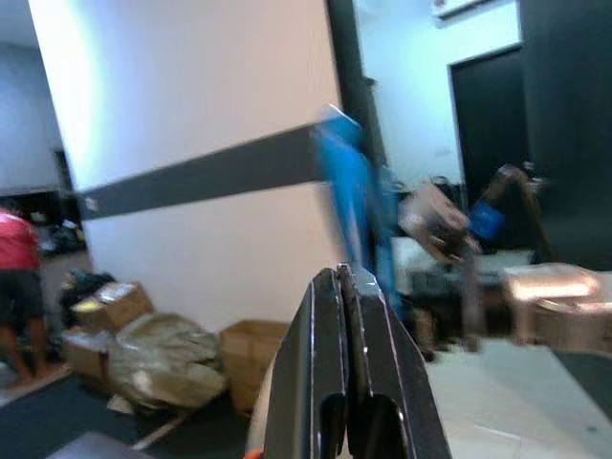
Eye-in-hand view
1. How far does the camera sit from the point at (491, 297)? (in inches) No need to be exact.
11 in
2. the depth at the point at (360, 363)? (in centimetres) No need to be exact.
7 cm
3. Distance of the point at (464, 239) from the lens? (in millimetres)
256 mm
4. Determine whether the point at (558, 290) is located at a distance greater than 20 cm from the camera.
yes
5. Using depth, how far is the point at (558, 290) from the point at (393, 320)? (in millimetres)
256 mm
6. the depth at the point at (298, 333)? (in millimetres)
80 mm
